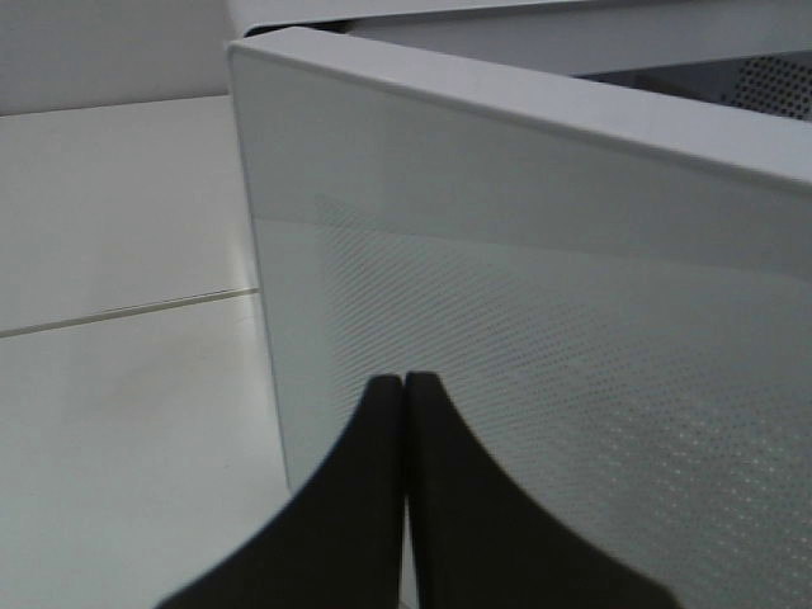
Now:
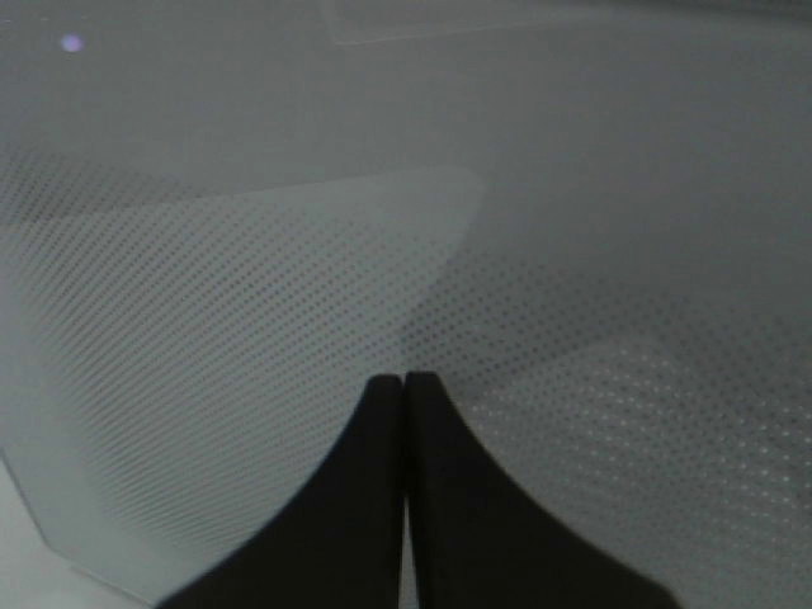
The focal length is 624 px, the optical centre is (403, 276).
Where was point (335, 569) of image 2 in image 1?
on the gripper
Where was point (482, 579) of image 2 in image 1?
on the gripper
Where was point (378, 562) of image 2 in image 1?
on the gripper
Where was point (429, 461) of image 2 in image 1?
on the gripper
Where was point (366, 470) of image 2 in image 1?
on the gripper
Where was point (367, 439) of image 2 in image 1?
on the gripper
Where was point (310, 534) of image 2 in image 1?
on the gripper
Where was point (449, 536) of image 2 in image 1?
on the gripper
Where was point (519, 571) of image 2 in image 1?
on the gripper
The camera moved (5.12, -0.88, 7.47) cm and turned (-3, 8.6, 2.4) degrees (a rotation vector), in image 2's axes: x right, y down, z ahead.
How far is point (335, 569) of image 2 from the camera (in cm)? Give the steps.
Same point in image 1: it moves with the camera, so can't triangulate
Estimated depth ~ 6.3 cm
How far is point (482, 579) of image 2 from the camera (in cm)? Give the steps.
Same point in image 1: it moves with the camera, so can't triangulate
Estimated depth ~ 6.0 cm
